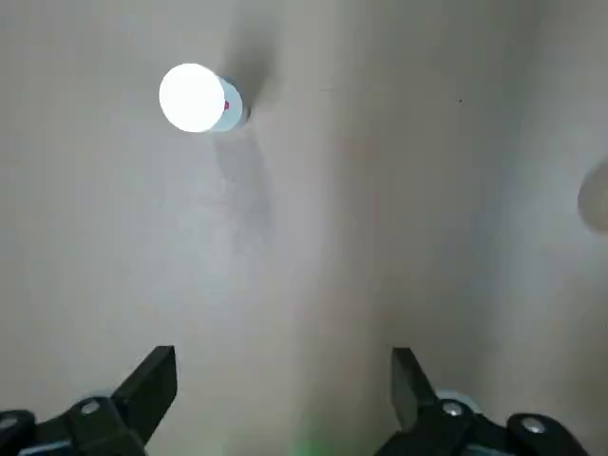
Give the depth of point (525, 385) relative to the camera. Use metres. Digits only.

0.632

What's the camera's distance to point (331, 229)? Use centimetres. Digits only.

55.0

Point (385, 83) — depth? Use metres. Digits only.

0.497

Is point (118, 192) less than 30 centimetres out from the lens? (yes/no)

No

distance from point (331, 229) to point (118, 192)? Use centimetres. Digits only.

31.2

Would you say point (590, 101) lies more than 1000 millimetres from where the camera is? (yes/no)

No

